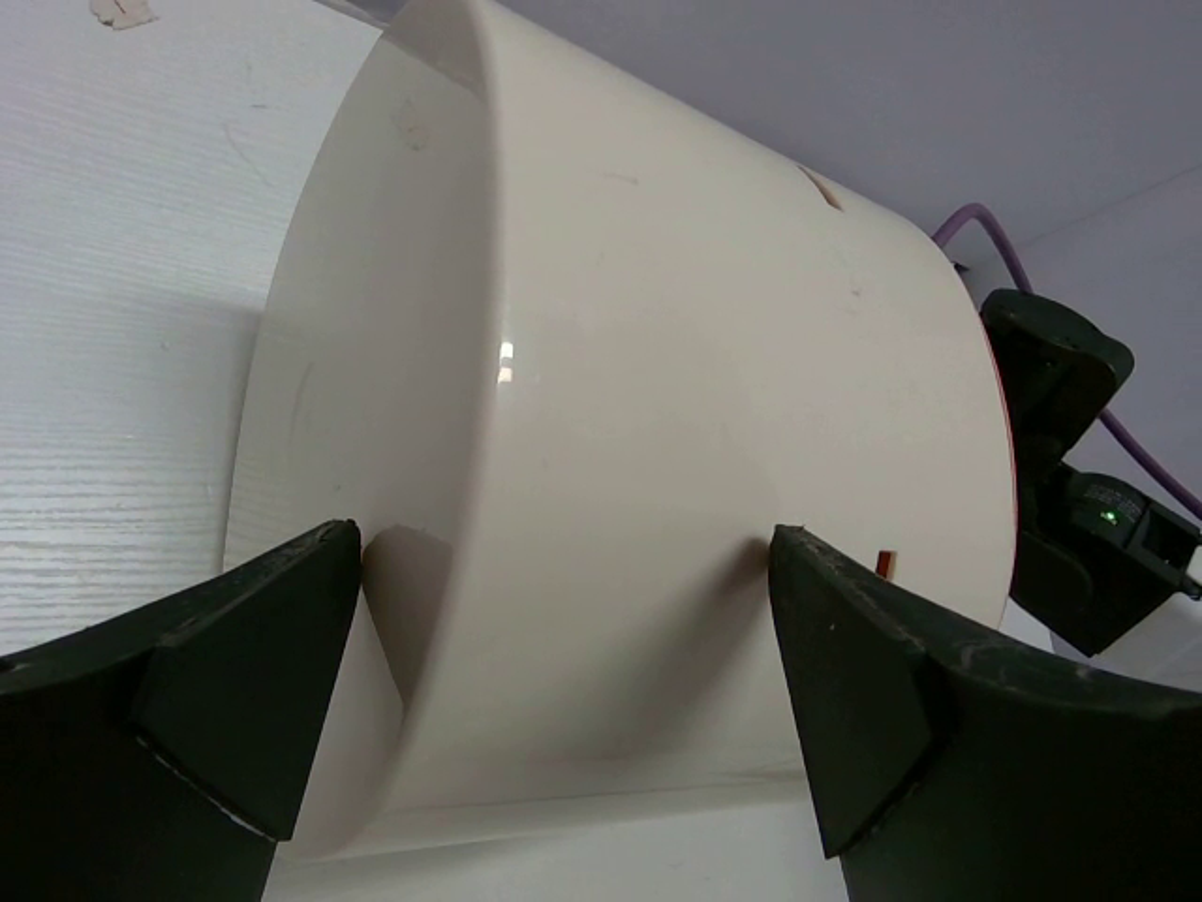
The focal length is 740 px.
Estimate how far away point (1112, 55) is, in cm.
55.3
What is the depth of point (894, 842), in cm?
8.7
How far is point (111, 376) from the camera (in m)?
0.306
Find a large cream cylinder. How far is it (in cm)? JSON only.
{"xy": [583, 342], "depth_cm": 12.6}
